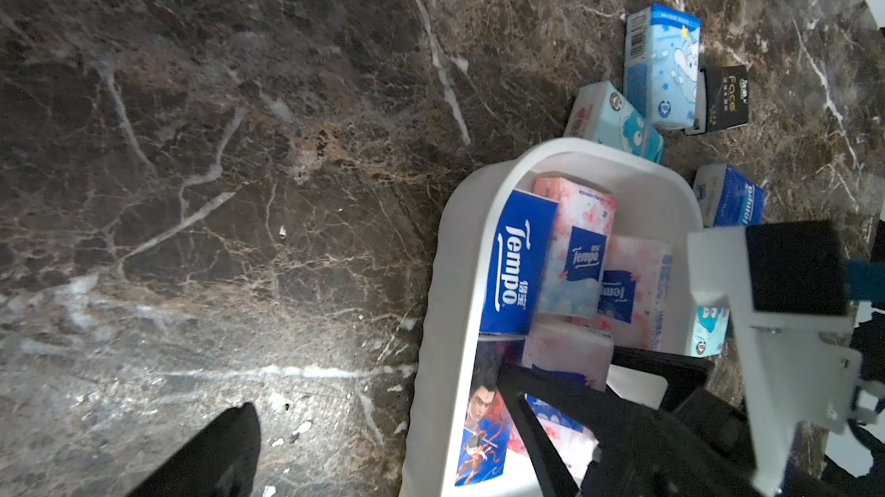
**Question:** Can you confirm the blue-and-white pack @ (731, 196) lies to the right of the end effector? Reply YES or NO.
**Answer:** YES

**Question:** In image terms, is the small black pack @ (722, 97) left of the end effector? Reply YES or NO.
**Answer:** NO

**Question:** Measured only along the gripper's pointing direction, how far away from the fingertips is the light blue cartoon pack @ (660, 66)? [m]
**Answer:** 0.203

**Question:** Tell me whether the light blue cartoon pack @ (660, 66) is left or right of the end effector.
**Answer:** right

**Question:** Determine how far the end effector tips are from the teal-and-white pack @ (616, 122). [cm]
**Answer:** 19.5

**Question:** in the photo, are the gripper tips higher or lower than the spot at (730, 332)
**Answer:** lower

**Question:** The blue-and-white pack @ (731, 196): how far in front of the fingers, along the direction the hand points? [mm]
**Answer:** 215

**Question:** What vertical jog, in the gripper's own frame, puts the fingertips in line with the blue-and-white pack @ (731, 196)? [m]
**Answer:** down 0.033

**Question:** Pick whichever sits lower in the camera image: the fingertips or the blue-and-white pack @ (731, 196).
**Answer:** the fingertips

